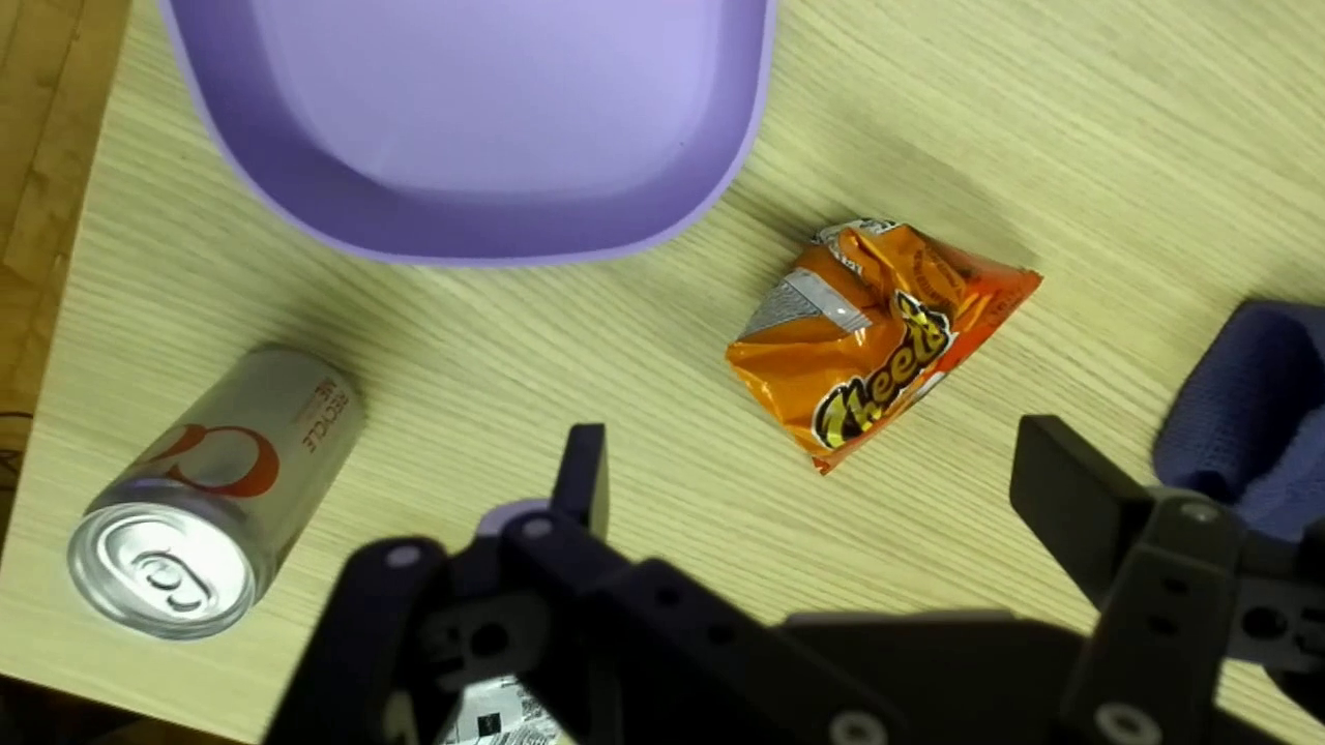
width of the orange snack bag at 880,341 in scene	8.3 cm
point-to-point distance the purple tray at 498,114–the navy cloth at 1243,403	32.6 cm
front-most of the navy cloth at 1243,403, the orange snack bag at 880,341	the orange snack bag
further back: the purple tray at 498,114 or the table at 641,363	the table
